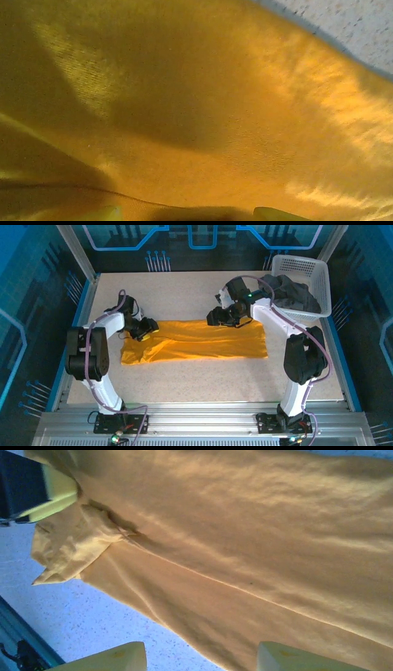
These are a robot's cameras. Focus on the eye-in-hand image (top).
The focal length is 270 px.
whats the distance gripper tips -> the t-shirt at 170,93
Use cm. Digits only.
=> 4.7
